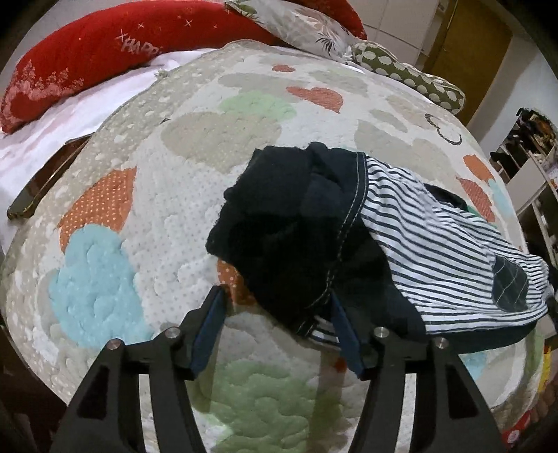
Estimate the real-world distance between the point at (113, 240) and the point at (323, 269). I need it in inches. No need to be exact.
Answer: 6 inches
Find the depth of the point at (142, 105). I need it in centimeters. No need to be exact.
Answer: 22 centimeters
